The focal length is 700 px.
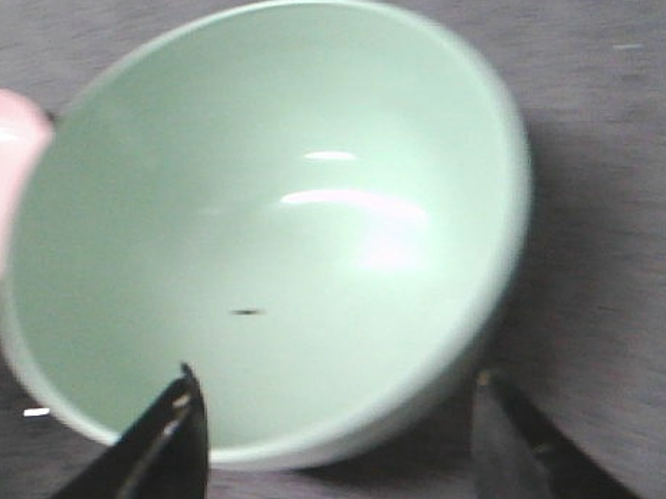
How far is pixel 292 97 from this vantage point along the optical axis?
0.32 meters

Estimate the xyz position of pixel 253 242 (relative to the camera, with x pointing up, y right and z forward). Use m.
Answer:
(0.003, -0.038, 0.337)

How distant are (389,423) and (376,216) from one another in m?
0.14

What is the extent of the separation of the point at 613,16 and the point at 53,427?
0.35 meters

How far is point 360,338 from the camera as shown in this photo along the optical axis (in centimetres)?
29.9

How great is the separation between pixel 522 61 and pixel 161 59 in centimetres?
18.7

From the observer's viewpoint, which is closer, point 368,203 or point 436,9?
point 368,203

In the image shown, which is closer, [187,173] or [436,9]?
[187,173]

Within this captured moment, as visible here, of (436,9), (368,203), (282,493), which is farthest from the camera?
(436,9)

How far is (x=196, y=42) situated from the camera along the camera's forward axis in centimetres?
30.8

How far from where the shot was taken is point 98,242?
1.005ft

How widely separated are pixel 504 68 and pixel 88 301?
23.9 cm

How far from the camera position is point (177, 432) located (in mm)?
97

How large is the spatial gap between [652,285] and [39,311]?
0.24 m

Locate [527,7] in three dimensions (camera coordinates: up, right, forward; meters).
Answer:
(0.135, 0.108, 0.393)

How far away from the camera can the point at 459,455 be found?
0.27m

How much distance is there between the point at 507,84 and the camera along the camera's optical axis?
36.7 centimetres

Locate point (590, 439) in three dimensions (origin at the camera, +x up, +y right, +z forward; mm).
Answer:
(-70, 95, 263)

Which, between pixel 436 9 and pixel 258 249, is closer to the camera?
pixel 258 249

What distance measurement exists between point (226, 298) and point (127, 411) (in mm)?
85

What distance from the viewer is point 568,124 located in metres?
0.34

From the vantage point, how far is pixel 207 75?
1.042ft

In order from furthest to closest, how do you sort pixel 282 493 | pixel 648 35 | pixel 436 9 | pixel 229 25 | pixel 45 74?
pixel 45 74 > pixel 436 9 > pixel 648 35 > pixel 229 25 > pixel 282 493
